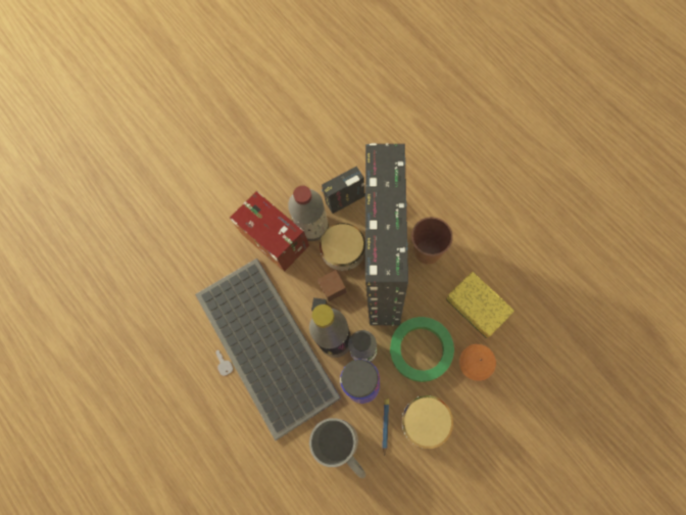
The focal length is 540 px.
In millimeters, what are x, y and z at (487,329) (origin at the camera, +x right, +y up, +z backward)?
(253, -126, -932)

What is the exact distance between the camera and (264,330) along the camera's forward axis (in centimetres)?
96.9

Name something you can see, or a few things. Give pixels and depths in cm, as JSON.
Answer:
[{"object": "box", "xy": [344, 189], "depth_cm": 97.6}, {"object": "keyboard", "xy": [267, 348], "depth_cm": 96.2}, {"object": "mug", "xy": [335, 445], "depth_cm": 91.5}]

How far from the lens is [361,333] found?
2.821ft

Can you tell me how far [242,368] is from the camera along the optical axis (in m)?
0.951

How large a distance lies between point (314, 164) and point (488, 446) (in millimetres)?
617

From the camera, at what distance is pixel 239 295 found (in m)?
0.992

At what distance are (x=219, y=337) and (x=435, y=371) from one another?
1.264 feet

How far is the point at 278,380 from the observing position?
0.944 metres

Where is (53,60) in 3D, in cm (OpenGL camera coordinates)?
(-62.0, 42.2, -119.5)

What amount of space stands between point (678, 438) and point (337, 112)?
871 millimetres

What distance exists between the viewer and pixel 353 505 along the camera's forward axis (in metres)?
0.888

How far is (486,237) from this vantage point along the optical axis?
3.324ft

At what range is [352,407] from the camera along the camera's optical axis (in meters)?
0.935

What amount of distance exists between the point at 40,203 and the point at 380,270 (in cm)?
76.5
